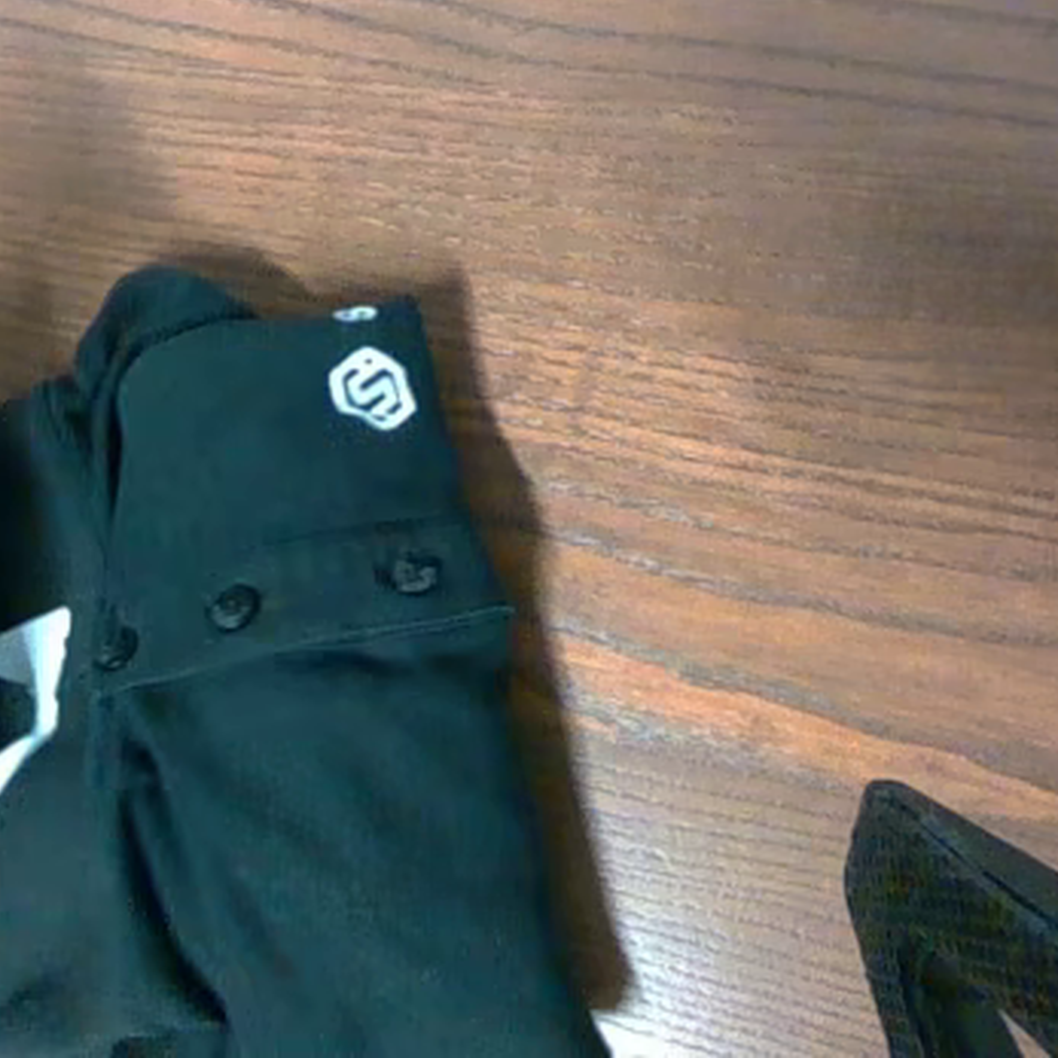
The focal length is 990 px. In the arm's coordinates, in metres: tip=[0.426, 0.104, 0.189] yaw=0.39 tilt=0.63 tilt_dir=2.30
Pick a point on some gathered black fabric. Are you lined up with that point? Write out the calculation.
Gathered black fabric: pixel (275, 879)
Where the gripper would land if lowered vertically: (580, 736)
Error right in the image ~ -0.078 m
Error up in the image ~ -0.036 m
Image right, in the arm's axes = (cos(yaw), sin(yaw)) = (cos(0.39), sin(0.39)) = (0.925, 0.380)
Image up, in the arm's axes = (-sin(yaw), cos(yaw)) = (-0.380, 0.925)
Move = error right * image right + error up * image up = -0.078 * (0.925, 0.380) + (-0.036) * (-0.380, 0.925) = (-0.058, -0.063) m
New position = tip + move = (0.426, 0.104) + (-0.058, -0.063) = (0.368, 0.041) m
Distance to move = sqrt((-0.058)**2 + (-0.063)**2) = 0.086 m
Lined up (within 0.02 m)? 0.086 >= 0.02, so no
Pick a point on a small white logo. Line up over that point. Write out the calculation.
Small white logo: pixel (370, 376)
Where the gripper would land if lowered vertically: (580, 736)
Error right in the image ~ -0.055 m
Error up in the image ~ 0.101 m
Image right, in the arm's axes = (cos(yaw), sin(yaw)) = (cos(0.39), sin(0.39)) = (0.925, 0.380)
Image up, in the arm's axes = (-sin(yaw), cos(yaw)) = (-0.380, 0.925)
Move = error right * image right + error up * image up = -0.055 * (0.925, 0.380) + 0.101 * (-0.380, 0.925) = (-0.089, 0.073) m
New position = tip + move = (0.426, 0.104) + (-0.089, 0.073) = (0.337, 0.177) m
Distance to move = sqrt((-0.089)**2 + 0.073**2) = 0.115 m
Lined up already (within 0.02 m)? 0.115 >= 0.02, so no
